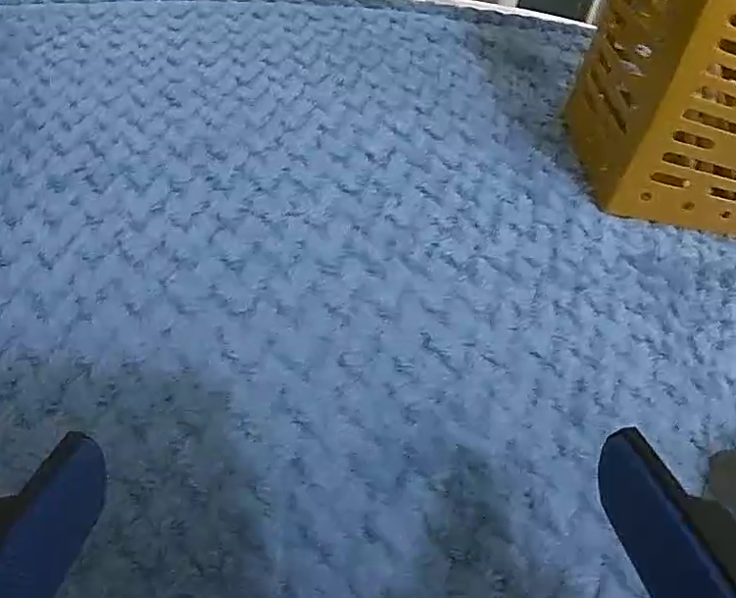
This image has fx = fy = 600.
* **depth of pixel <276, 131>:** 23 centimetres
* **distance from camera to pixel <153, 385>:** 15 centimetres
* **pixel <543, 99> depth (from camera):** 29 centimetres
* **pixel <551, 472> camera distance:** 16 centimetres
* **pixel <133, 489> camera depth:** 14 centimetres
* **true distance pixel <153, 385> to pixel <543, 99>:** 23 centimetres
